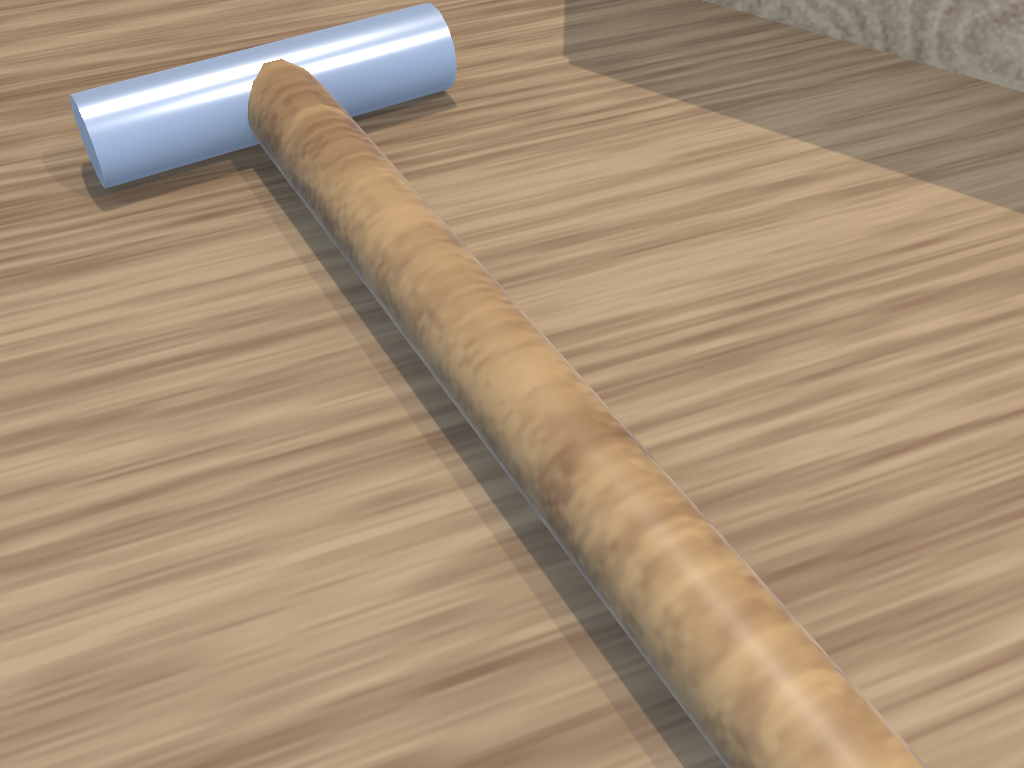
**Question:** Quick one: the hammer at [505, 377] or pixel [692, 546], which is farther out from the camera?
A) pixel [692, 546] B) the hammer at [505, 377]
**Answer:** B

**Question:** Can you tell how far pixel [916, 21] is from the camera?
A) 35.5 cm B) 19.7 cm
**Answer:** A

**Question:** Tell me how far it is between the hammer at [505, 377] and pixel [765, 23].
A) 22.3 cm B) 14.9 cm
**Answer:** A

**Question:** Can you tell if pixel [661, 458] is more than 10 cm away from the camera?
A) No B) Yes
**Answer:** B

**Question:** In the actual world, pixel [28, 505] is how far from pixel [661, 458]?
A) 26.8 cm B) 3.5 cm C) 6.8 cm D) 13.6 cm
**Answer:** D

**Question:** What distance is pixel [28, 505] from the camera at?
A) 13.2 cm B) 22.9 cm
**Answer:** B

**Question:** What is the depth value of pixel [765, 23]?
A) 12.1 cm B) 38.2 cm C) 21.5 cm
**Answer:** B

